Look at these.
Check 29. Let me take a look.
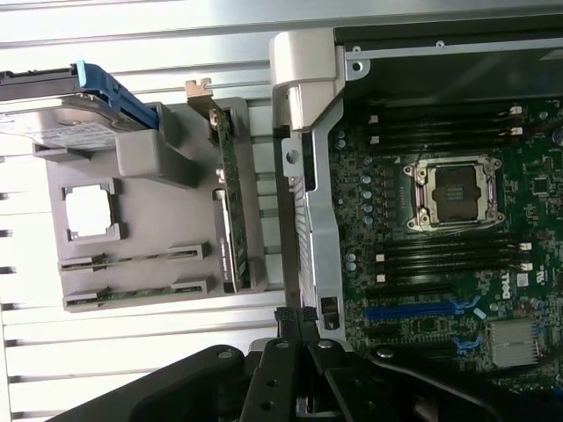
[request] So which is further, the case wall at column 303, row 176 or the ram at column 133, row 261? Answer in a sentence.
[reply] That would be the ram.
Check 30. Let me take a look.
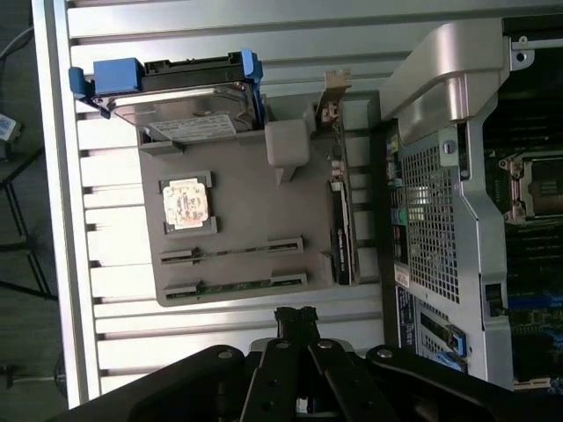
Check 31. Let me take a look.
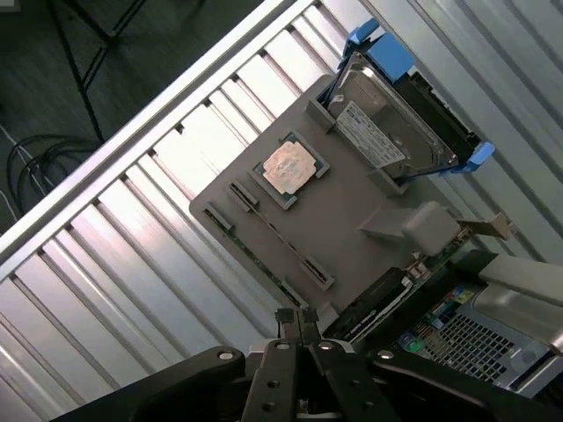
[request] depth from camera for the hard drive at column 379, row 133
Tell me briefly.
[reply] Maybe 27.4 cm.
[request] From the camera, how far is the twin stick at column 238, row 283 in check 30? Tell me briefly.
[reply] 36.2 cm from the camera.
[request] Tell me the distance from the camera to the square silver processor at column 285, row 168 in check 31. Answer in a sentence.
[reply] The depth is 35.0 cm.
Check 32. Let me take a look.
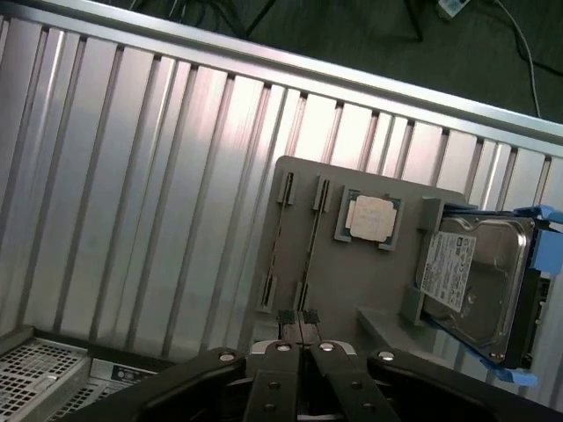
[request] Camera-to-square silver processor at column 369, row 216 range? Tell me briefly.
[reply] 35.3 cm.
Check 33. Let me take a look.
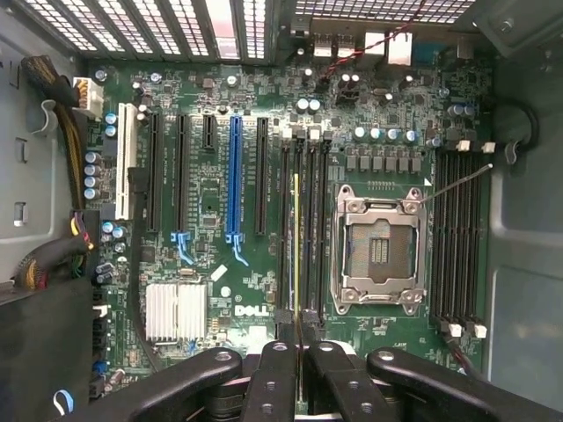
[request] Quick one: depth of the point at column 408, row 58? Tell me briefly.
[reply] About 24.8 cm from the camera.
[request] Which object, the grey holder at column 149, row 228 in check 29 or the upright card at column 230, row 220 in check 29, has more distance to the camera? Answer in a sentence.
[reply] It would be the grey holder.
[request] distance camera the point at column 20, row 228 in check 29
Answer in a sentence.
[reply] It's about 37.2 cm away.
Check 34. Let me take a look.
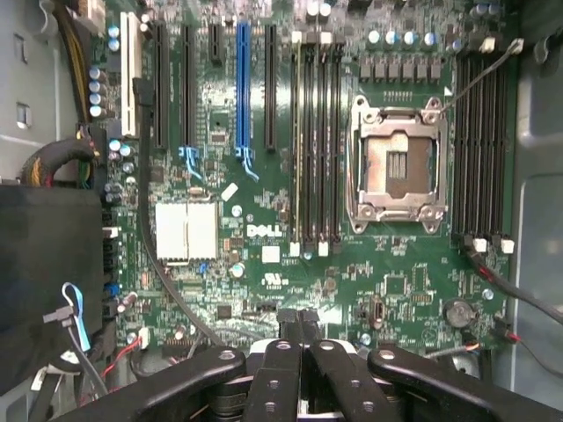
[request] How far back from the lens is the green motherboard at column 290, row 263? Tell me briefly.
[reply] About 26.7 cm from the camera.
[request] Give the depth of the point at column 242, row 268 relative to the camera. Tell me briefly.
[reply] Estimated at 26.3 cm.
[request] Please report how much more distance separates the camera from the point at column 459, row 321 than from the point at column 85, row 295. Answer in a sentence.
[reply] It's 4.5 cm deeper.
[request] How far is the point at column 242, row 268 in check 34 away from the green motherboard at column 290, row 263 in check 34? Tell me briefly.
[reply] Around 3.7 cm.
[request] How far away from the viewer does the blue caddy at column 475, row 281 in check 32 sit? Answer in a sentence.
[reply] That's 26.3 cm.
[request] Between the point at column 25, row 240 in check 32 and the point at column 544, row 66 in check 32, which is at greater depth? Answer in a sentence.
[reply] I'd go with the point at column 544, row 66 in check 32.
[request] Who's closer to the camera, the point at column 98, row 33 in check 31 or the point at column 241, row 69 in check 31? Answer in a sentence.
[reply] The closer one is the point at column 241, row 69 in check 31.
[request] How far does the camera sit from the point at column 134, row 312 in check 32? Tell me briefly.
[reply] Roughly 37.0 cm.
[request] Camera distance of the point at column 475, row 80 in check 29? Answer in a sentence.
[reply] That's 29.0 cm.
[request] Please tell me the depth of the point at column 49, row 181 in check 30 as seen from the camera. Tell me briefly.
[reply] About 36.9 cm.
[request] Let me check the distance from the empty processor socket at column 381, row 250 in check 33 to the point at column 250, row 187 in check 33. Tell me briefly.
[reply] Somewhere around 11.5 cm.
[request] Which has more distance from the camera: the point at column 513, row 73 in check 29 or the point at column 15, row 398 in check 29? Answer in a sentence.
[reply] My answer is the point at column 15, row 398 in check 29.
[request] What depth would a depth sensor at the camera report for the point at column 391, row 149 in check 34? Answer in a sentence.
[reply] The point at column 391, row 149 in check 34 sits about 25.9 cm away.
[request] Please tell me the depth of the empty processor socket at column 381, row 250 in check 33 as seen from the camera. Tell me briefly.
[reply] 27.5 cm.
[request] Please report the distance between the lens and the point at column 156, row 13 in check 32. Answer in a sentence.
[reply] The camera is 119.0 cm from the point at column 156, row 13 in check 32.
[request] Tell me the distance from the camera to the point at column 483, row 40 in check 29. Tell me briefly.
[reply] 20.5 cm, roughly.
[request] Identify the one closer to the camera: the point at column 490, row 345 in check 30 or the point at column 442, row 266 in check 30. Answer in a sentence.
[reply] The point at column 490, row 345 in check 30 is closer.
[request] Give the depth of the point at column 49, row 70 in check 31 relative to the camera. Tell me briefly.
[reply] 119.2 cm or so.
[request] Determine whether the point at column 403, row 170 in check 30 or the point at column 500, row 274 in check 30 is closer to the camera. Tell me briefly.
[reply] Closer: the point at column 500, row 274 in check 30
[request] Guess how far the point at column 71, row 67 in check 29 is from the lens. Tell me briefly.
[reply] 21.6 cm.
